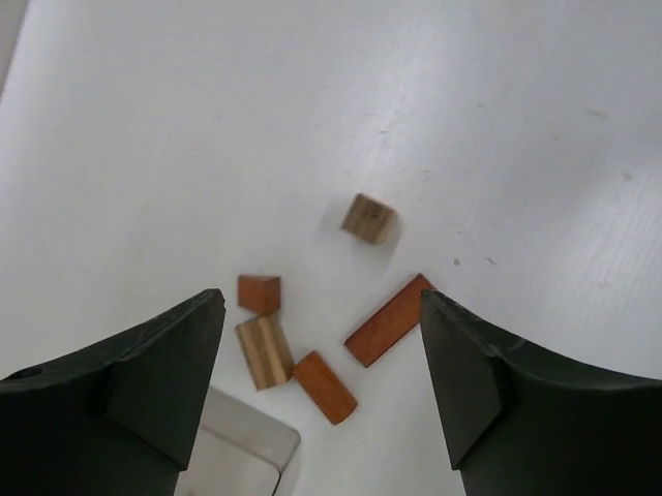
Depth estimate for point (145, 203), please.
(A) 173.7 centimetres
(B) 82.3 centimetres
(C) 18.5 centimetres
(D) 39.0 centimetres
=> D
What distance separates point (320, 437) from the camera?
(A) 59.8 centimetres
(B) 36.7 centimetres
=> B
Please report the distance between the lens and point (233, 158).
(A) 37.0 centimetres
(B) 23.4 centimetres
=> A
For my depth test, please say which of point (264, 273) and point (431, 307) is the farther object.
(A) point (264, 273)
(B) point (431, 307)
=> A
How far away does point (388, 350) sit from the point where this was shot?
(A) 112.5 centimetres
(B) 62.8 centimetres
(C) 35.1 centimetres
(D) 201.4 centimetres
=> C
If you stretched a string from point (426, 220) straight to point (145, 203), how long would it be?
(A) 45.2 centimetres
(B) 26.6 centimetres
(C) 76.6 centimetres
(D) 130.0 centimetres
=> B
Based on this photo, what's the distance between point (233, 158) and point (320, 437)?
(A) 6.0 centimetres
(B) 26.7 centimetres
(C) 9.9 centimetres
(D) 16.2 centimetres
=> B
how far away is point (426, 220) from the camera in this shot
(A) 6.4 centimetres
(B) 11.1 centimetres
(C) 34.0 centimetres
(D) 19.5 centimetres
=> C
